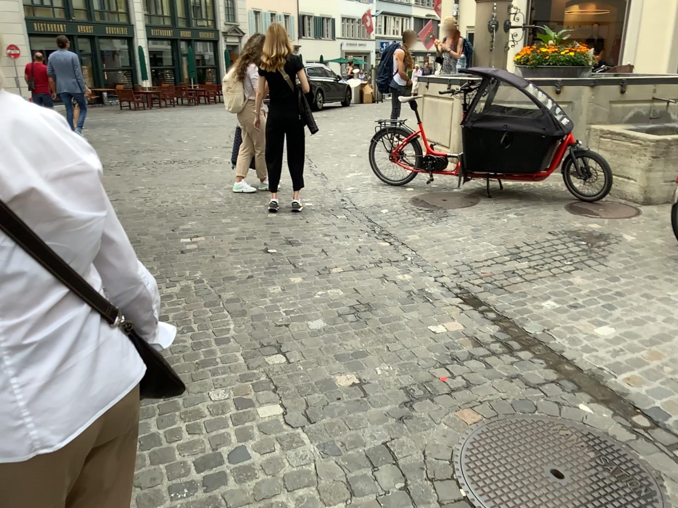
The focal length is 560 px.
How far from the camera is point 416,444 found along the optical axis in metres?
2.19

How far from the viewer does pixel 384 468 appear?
206 cm

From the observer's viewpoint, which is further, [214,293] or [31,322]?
[214,293]

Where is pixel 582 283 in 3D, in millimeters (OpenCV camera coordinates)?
(1621, 188, 3660)

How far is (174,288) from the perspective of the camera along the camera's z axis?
12.0ft

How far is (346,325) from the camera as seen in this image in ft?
10.4

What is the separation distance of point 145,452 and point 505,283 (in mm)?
2503

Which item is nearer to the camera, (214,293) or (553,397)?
(553,397)

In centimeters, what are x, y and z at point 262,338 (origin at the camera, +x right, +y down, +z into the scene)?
(-38, 45, 303)

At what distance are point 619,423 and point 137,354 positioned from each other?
6.72 ft

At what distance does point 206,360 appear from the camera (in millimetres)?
2807

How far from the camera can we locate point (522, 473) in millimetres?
2029

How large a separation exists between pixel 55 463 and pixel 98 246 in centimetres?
35

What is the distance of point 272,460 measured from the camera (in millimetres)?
2100

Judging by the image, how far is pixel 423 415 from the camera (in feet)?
7.78

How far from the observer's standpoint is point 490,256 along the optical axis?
165 inches

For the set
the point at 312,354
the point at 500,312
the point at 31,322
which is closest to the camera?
the point at 31,322

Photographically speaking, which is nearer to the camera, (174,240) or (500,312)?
(500,312)

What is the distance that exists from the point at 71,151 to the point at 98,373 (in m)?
0.37

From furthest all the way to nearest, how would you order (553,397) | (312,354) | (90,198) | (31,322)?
1. (312,354)
2. (553,397)
3. (90,198)
4. (31,322)

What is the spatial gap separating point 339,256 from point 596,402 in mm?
2229

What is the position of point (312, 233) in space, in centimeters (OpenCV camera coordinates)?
(-18, -18, 485)

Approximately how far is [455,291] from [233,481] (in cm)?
208
